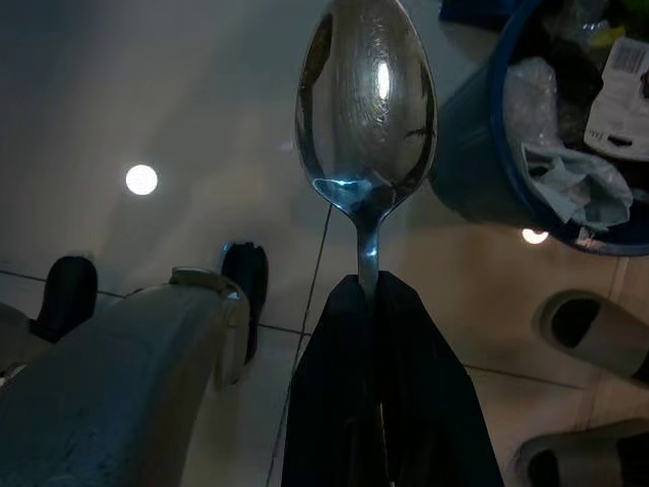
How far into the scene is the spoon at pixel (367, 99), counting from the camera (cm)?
11.3 centimeters
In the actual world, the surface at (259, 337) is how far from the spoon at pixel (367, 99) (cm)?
55.7 centimeters
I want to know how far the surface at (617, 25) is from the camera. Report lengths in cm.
36.7 centimeters
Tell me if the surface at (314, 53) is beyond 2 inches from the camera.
yes
